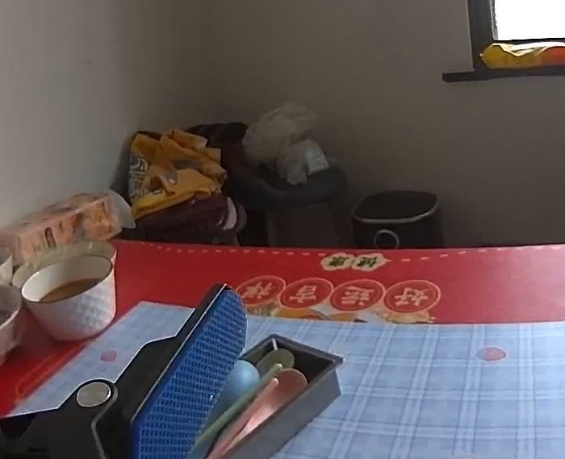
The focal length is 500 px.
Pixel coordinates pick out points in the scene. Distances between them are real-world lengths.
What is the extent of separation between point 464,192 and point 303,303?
2.927 ft

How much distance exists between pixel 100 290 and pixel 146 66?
863 mm

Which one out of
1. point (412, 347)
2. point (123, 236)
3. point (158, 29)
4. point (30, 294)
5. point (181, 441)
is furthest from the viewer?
point (158, 29)

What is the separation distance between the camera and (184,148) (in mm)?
1255

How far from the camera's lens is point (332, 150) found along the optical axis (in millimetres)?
1496

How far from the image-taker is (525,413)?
37.7 centimetres

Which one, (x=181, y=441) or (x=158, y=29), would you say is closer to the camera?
(x=181, y=441)

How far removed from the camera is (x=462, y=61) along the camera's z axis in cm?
124.9

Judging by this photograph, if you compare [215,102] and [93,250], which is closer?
[93,250]

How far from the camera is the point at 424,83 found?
1.31 meters

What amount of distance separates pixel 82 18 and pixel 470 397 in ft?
3.79

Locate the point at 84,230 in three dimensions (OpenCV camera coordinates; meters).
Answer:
(-0.408, 0.013, 0.965)

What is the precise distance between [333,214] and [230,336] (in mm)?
1414

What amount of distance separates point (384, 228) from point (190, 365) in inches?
47.17

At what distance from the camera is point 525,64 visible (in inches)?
45.48

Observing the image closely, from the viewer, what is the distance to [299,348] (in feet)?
1.61

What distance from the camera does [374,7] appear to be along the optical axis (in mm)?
1300

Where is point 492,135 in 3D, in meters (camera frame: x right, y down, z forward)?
(0.580, -0.257, 1.281)

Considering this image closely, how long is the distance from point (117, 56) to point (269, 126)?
45.8 cm

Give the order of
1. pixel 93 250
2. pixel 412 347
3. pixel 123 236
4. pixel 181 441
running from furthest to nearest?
pixel 123 236
pixel 93 250
pixel 412 347
pixel 181 441

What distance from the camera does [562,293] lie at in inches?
20.94

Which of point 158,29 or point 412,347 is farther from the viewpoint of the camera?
point 158,29

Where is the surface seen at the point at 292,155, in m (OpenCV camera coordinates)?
(0.025, -0.193, 1.303)
